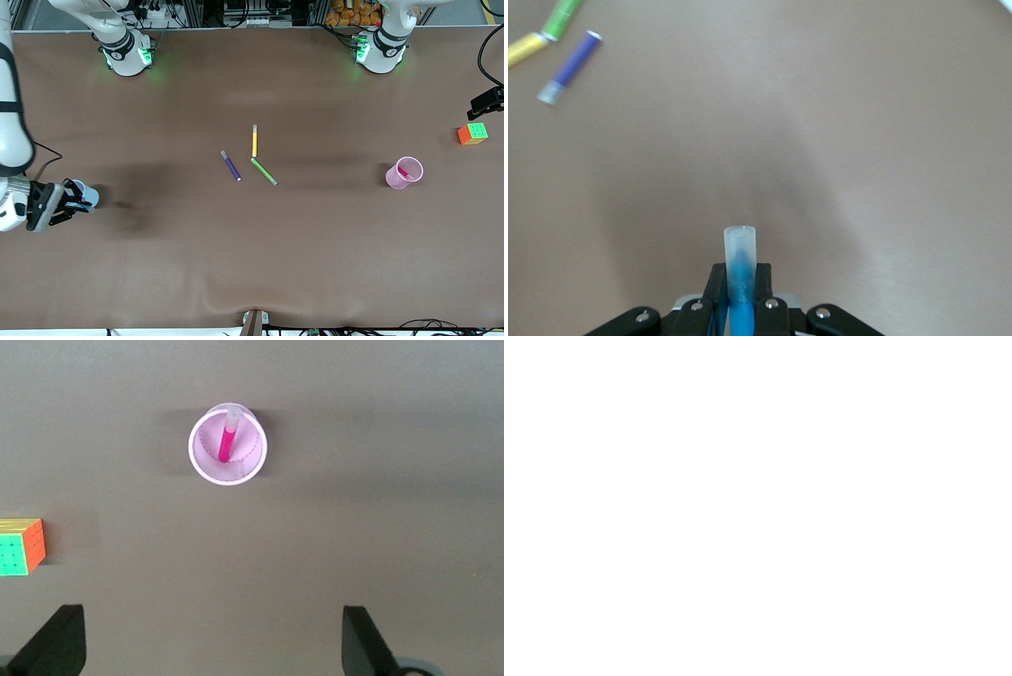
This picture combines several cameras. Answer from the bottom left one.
Question: How far are the pincers' tips from the pink marker @ x=226, y=441? Reply in plain English.
Answer: 15.4 inches away.

